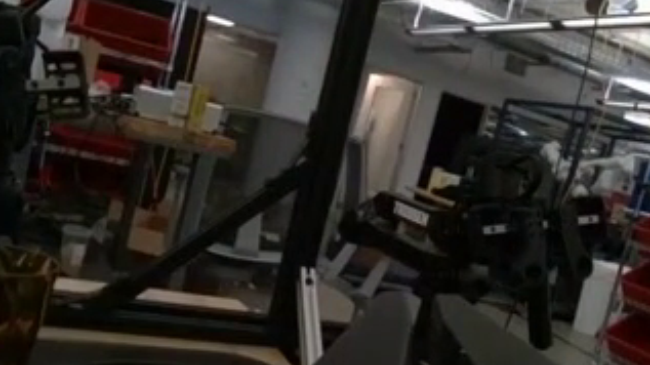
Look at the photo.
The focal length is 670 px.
Query: Need depth of pixel x=521, y=66 from the camera.
Result: 494.4 cm
Query: Distance between pixel x=630, y=117 and pixel x=521, y=66 please
Result: 87.5 cm
Query: Measure pixel x=288, y=359 to pixel x=614, y=78, straight line.
Result: 474.8 cm
Query: What's the range from the camera to pixel x=150, y=298?
Result: 83.0 cm
Query: What's the depth to pixel x=89, y=284?
Result: 87.2 cm
Query: Camera-wise, pixel x=66, y=361 or pixel x=614, y=78, which is closer?
Result: Pixel x=66, y=361
